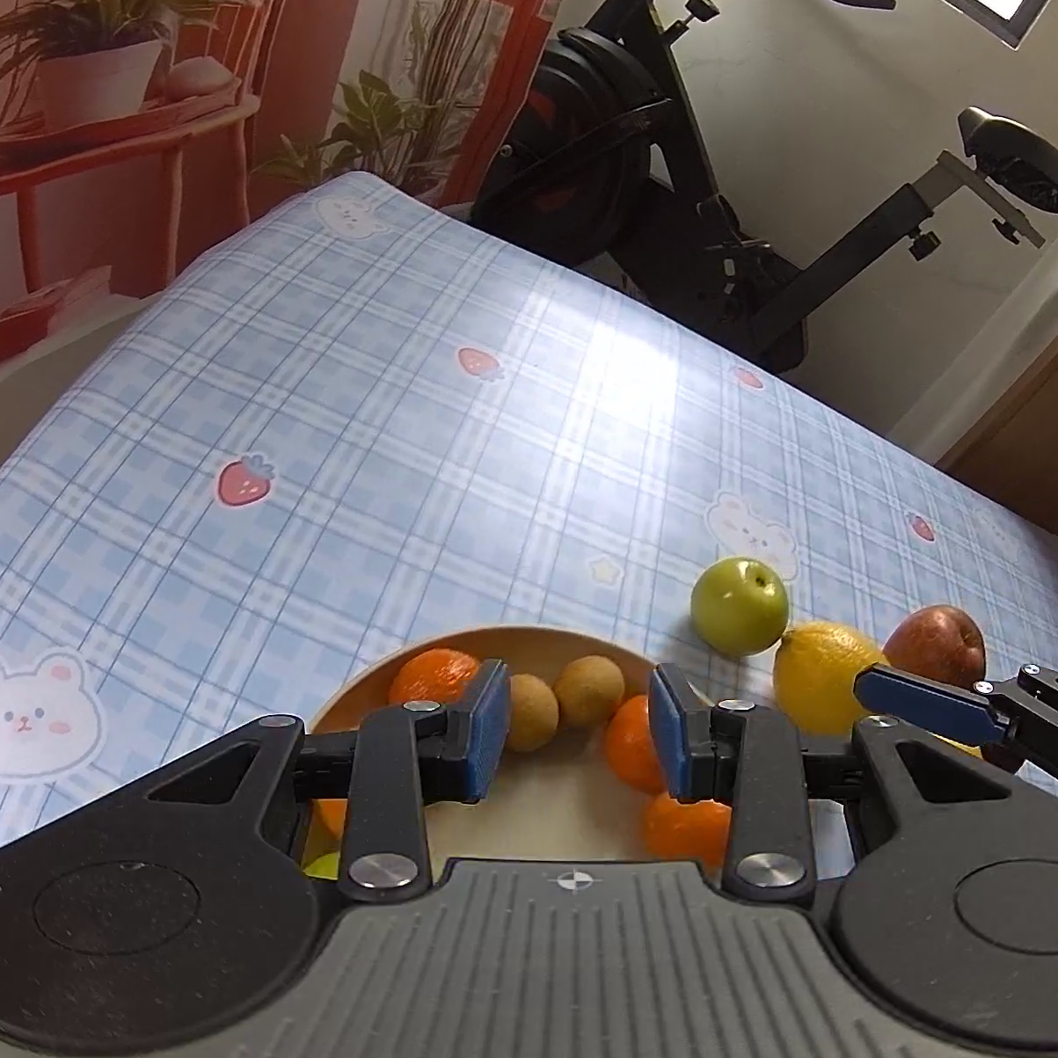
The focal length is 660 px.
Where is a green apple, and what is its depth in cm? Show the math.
Pixel: (739, 598)
Endpoints: (739, 557), (739, 657)
Apparent size = 657 - 557 = 100 px
Actual size: about 4.7 cm
Distance from the camera = focal length * actual size / apparent size = 660 * 4.7 / 100 = 31.0 cm
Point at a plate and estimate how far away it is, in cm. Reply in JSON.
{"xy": [553, 804], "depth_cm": 23.1}
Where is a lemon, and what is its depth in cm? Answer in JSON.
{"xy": [821, 657], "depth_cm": 27.5}
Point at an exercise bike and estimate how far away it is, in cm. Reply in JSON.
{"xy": [572, 193], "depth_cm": 108.5}
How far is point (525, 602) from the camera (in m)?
0.287
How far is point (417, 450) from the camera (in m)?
0.314
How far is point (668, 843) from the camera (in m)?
0.214
